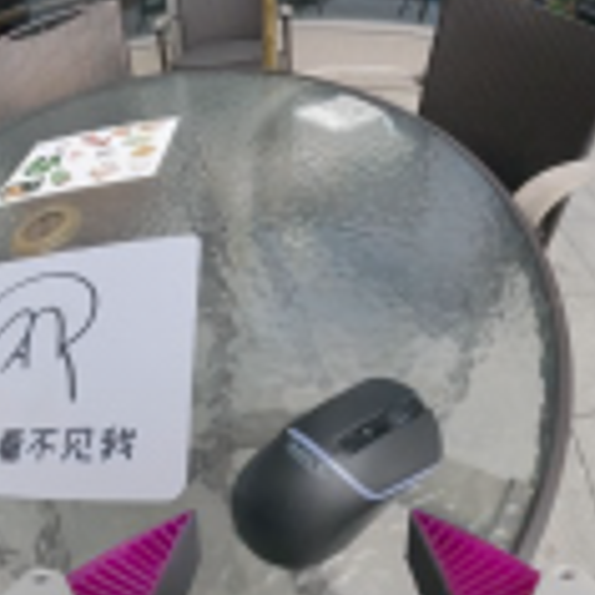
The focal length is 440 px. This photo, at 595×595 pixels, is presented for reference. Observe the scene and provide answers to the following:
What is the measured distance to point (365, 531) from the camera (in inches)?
7.63

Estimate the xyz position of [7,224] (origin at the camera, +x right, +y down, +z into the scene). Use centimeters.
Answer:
(-30.6, -8.7, 39.1)

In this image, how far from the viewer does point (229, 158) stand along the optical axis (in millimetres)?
445

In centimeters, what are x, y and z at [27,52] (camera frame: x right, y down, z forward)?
(-83.2, -80.2, 101.9)

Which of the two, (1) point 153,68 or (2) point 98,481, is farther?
(1) point 153,68

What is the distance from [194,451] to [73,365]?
4.28 inches

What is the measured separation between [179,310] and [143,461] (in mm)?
111

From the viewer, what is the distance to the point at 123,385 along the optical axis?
10.05 inches

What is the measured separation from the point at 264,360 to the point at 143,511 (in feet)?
0.380

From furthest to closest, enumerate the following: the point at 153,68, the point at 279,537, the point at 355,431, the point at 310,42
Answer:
1. the point at 310,42
2. the point at 153,68
3. the point at 355,431
4. the point at 279,537

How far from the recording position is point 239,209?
1.243 ft

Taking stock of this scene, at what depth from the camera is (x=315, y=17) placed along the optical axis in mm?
2570

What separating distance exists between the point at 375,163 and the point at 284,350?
0.253 m

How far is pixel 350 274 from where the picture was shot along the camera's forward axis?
0.321m

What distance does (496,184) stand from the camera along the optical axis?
1.371 ft

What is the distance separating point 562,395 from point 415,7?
10.814ft

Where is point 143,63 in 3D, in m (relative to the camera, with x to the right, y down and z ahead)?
(-0.907, -1.440, 2.269)

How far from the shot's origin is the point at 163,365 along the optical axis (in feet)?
0.870

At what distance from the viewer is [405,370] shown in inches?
10.34

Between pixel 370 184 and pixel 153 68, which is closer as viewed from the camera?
pixel 370 184

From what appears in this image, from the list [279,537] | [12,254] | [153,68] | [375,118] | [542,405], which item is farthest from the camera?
[153,68]

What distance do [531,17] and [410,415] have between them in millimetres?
1072

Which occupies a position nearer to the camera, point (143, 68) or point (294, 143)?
point (294, 143)
